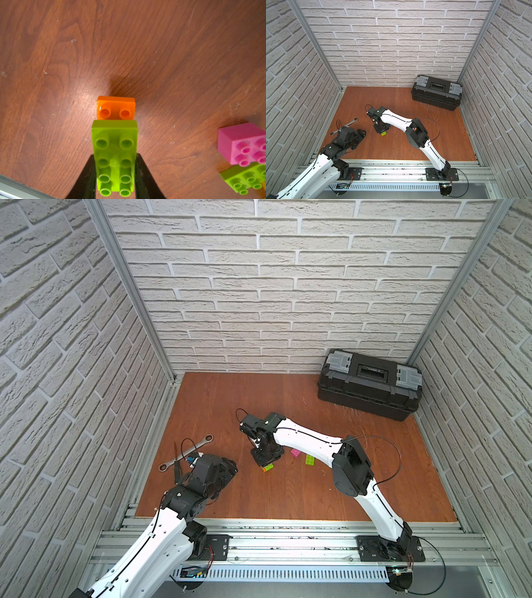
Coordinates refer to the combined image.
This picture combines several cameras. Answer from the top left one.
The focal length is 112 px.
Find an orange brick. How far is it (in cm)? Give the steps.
Location: (115, 107)
Edges: (96, 107), (135, 108)
Apparent size = √((135 − 96)² + (108 − 107)²) = 39 px
True size ≈ 3.2 cm
Depth = focal length × true size / apparent size = 112 × 3.2 / 39 = 9.2 cm
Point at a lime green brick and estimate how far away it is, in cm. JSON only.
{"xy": [114, 155], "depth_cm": 7.9}
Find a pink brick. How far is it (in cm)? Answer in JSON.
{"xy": [244, 142], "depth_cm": 10.8}
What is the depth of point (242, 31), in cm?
9.4
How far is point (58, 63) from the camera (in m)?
0.110
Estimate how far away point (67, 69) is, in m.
0.112
